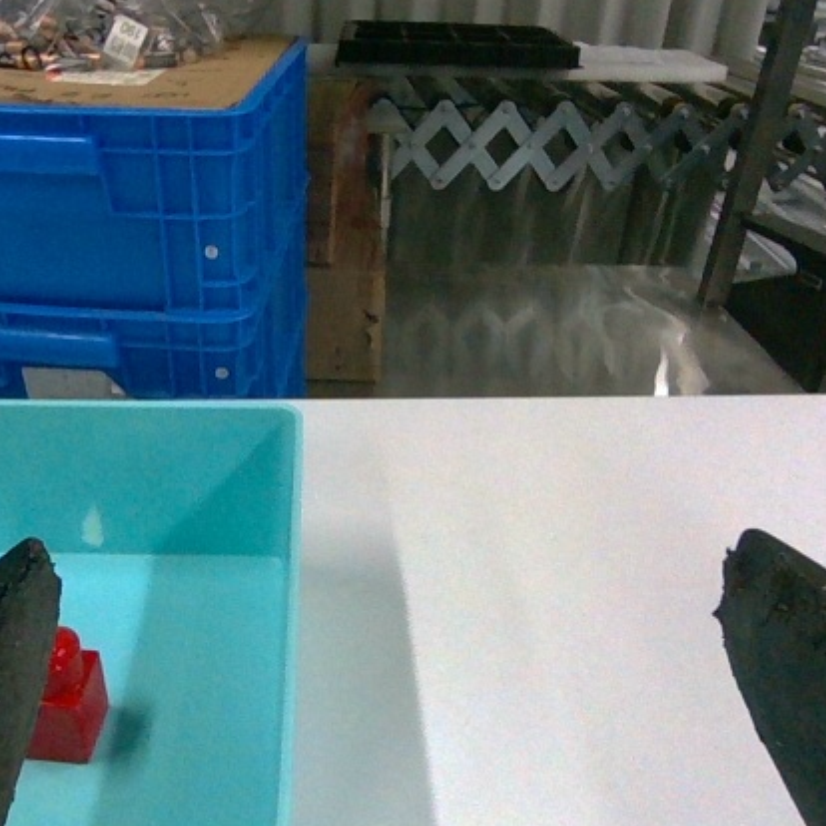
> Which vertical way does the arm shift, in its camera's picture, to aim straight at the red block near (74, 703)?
down
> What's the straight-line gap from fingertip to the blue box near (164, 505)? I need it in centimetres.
35.7 cm
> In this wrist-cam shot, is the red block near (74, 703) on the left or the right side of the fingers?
left
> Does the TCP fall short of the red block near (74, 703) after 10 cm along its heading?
yes
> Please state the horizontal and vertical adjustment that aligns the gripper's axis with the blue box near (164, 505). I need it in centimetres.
left 9.5 cm, then down 21.4 cm
